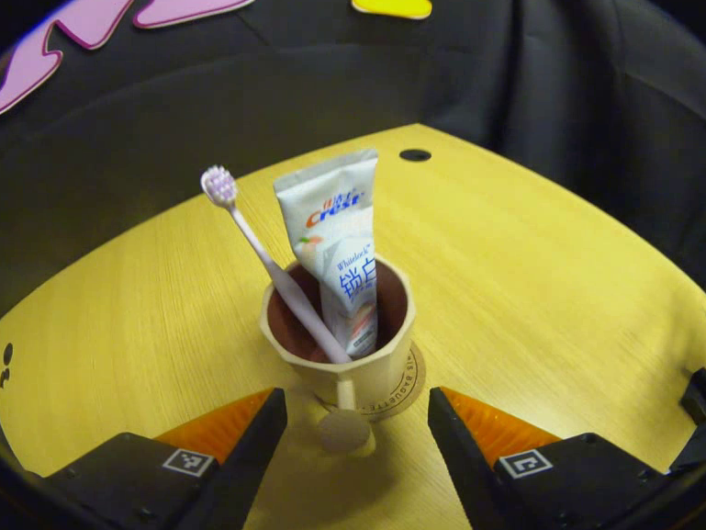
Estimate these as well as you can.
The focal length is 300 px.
> What distance is the spot at pixel (162, 234) from the camera at? Tell me briefly.
Depth: 34.5 centimetres.
> What distance is the spot at pixel (507, 120) from the camera at? Tell me briefly.
Depth: 57.6 centimetres.
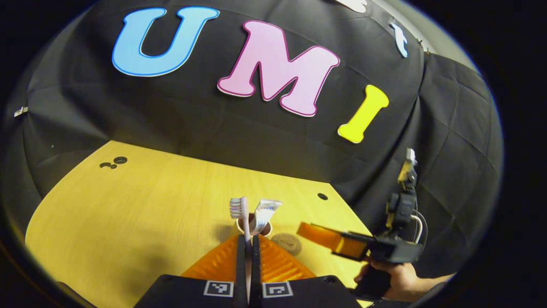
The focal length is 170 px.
> What distance is the spot at pixel (290, 201) from the camera at? Tell me briefly.
Depth: 58.9 centimetres.
> What distance is the spot at pixel (176, 84) from the camera at? Tell me briefly.
Depth: 42.7 centimetres.
